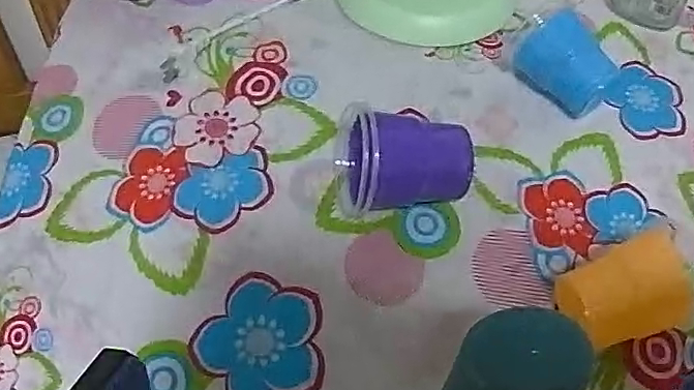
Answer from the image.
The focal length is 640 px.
Query: Put a dot at the midpoint of the dark teal cup @ column 513, row 384 and the purple cup @ column 404, row 161: is the dark teal cup @ column 513, row 384 to the dot's right or left?
Result: right
Query: Raising the minimum range of a depth filter until one of the dark teal cup @ column 513, row 384 or the purple cup @ column 404, row 161 is dropped, which goes first?
Result: the dark teal cup
Query: Suppose the purple cup @ column 404, row 161 and the dark teal cup @ column 513, row 384 trade spots. Would the purple cup @ column 404, row 161 then be the one farther right in the image?
Result: yes
Query: Scrolling through this picture from its upper end, which of the dark teal cup @ column 513, row 384 or the purple cup @ column 404, row 161 do you come across first?
Result: the purple cup
